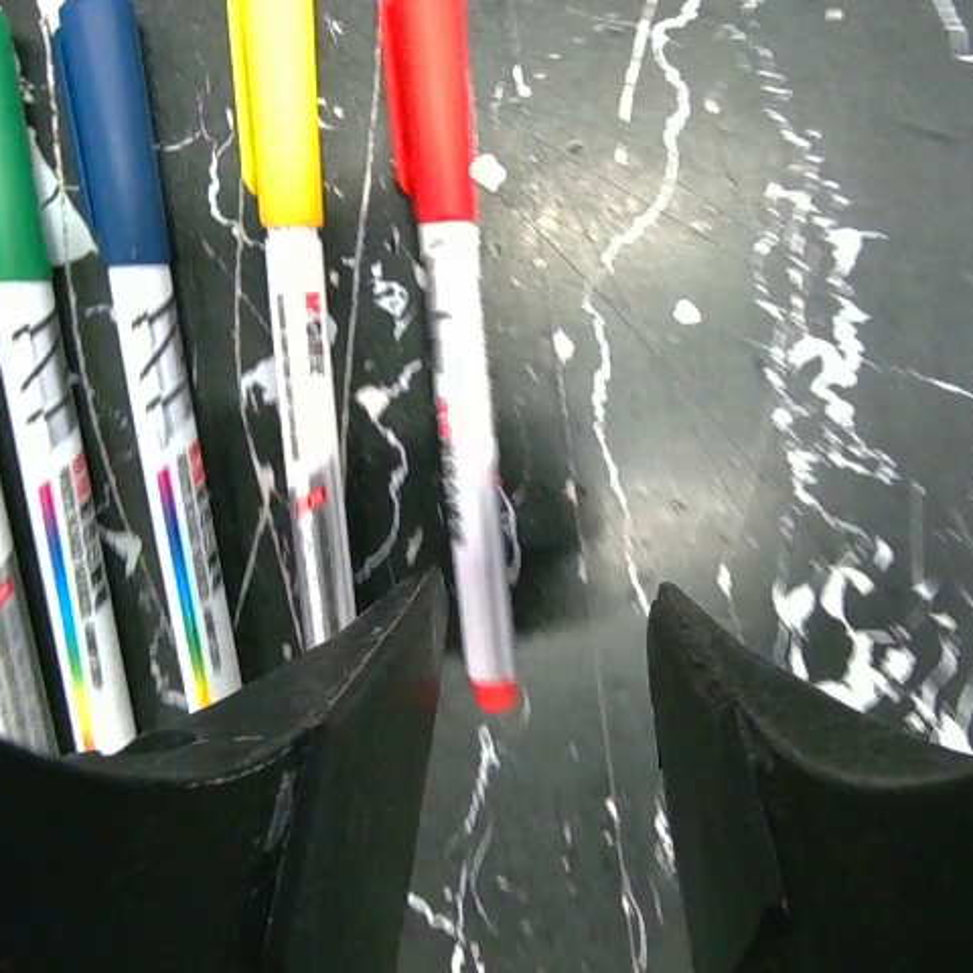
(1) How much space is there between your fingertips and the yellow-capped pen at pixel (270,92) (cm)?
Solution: 9.9 centimeters
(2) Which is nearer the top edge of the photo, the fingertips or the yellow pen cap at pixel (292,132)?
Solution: the yellow pen cap at pixel (292,132)
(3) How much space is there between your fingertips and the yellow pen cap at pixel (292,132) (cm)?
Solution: 9.2 centimeters
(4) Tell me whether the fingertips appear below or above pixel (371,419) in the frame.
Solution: below
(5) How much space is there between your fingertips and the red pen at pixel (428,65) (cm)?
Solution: 9.5 centimeters
